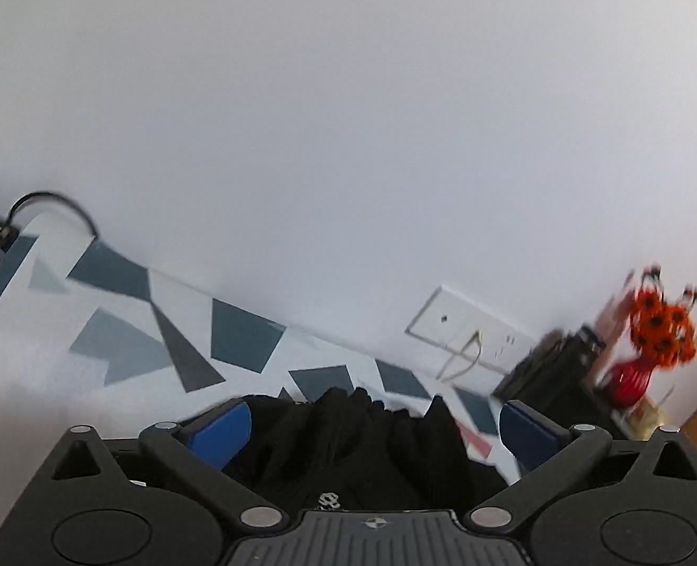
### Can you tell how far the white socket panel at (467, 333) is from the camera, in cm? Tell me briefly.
The camera sees the white socket panel at (467, 333) at a depth of 65.9 centimetres.

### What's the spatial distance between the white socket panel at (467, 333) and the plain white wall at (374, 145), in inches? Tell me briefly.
The white socket panel at (467, 333) and the plain white wall at (374, 145) are 14.6 inches apart.

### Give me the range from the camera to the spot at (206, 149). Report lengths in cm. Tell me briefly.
Seen from the camera, the spot at (206, 149) lies at a depth of 41.5 centimetres.

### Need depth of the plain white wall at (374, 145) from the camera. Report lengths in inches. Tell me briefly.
The camera is separated from the plain white wall at (374, 145) by 18.2 inches.

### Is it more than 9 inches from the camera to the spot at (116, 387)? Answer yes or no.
Yes.

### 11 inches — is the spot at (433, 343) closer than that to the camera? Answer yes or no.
No.

